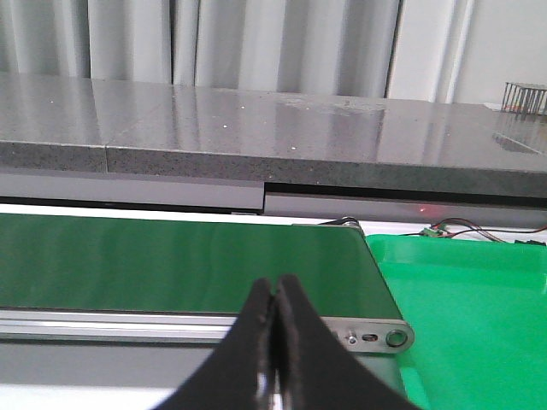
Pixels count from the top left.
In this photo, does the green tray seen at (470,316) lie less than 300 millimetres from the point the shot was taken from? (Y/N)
N

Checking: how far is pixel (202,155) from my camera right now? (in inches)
About 23.3 inches

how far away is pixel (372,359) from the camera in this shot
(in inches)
About 13.1 inches

